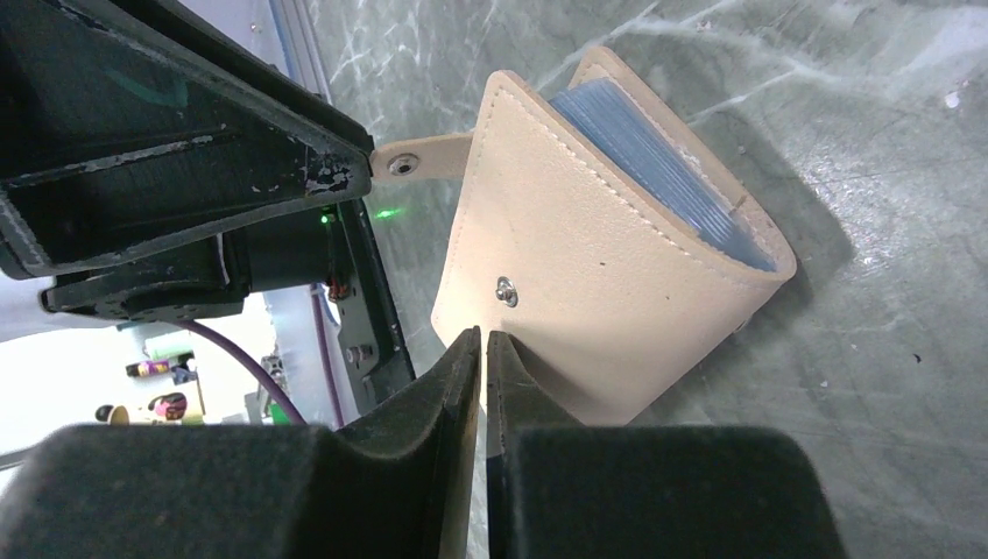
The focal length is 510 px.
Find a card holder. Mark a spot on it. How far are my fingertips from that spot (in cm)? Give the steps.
Where the fingertips would meet: pixel (483, 340), depth ≈ 14.9 cm
Card holder: pixel (581, 270), depth ≈ 11.2 cm
Ahead = object depth − fingertip depth = 11.2 − 14.9 = -3.7 cm
Right of the fingertips ≈ 2.3 cm
Down from the fingertips ≈ -2.0 cm
Distance = √(ahead² + right² + down²) = √((-3.7)² + 2.3² + (-2.0)²) = 4.8 cm
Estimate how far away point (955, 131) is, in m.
0.08
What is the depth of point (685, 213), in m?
0.10
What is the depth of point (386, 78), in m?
0.26
